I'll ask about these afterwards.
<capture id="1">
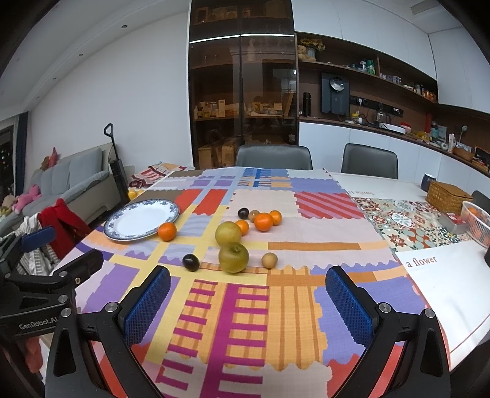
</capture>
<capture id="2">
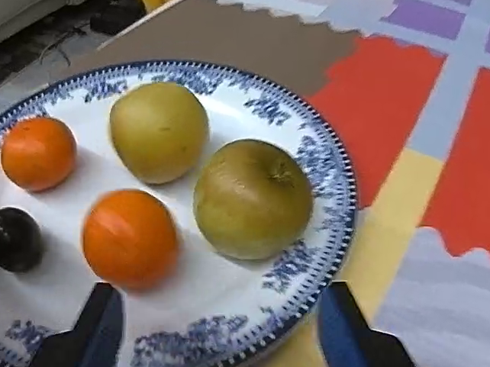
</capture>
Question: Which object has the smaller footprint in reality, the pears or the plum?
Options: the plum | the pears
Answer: the plum

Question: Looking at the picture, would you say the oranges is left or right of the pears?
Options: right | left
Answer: left

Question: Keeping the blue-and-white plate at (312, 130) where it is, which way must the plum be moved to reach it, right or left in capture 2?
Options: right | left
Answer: right

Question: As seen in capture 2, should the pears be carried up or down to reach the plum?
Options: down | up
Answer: down

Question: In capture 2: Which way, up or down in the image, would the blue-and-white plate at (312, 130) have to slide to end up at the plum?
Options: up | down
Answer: down

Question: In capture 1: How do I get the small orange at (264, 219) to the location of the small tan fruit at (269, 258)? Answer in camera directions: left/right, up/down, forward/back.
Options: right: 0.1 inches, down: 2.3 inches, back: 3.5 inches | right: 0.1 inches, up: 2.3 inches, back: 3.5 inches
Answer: right: 0.1 inches, down: 2.3 inches, back: 3.5 inches

